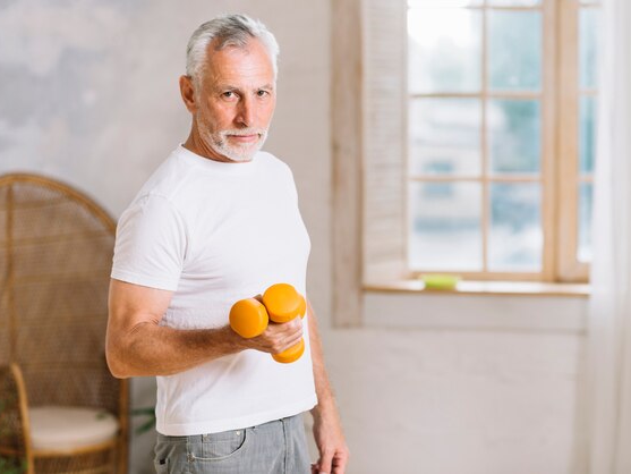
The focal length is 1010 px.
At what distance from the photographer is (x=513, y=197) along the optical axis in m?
3.89

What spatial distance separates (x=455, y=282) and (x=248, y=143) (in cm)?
193

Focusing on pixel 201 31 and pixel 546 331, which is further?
pixel 546 331

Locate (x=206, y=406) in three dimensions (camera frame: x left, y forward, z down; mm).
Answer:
(200, 1859, 312)

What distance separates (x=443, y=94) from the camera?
3.86 meters

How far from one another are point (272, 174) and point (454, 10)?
205 centimetres

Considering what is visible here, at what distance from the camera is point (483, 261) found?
3890mm

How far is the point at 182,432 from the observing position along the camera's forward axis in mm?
1859

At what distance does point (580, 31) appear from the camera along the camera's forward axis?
3772mm

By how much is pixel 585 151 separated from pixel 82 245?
196 cm

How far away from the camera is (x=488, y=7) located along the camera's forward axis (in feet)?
12.5

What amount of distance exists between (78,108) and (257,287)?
2.26 meters

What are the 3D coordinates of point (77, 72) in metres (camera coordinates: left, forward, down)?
(0.92, 3.90, -0.64)

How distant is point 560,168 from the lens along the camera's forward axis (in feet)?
12.5

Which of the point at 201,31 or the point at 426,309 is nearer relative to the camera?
the point at 201,31

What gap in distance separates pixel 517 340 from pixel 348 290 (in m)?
0.63

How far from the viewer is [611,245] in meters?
3.42

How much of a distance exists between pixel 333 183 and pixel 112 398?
3.97 feet

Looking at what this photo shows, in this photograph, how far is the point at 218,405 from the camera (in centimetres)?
186

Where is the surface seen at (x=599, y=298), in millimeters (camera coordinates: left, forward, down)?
(-978, 3466, 212)
